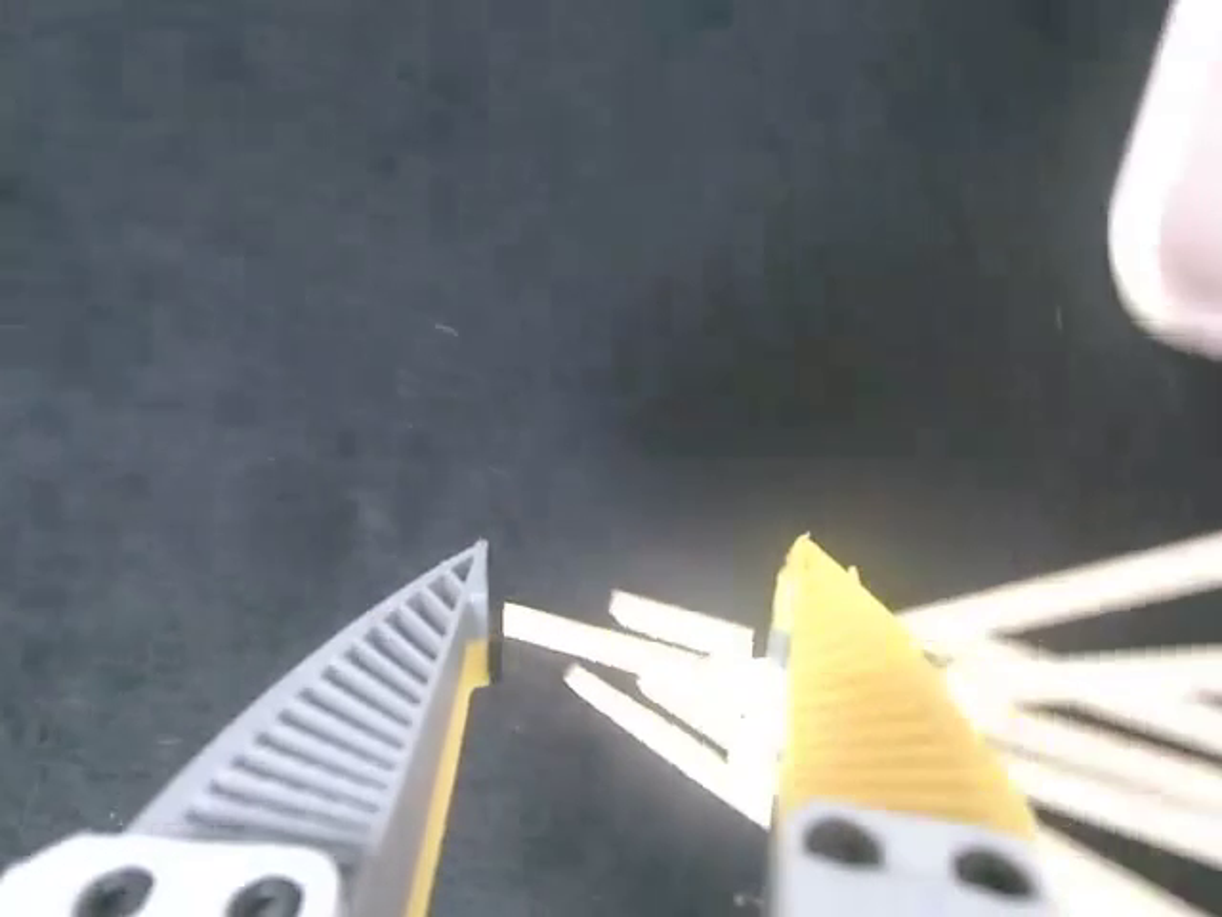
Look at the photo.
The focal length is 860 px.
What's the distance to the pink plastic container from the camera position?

15.9 centimetres.

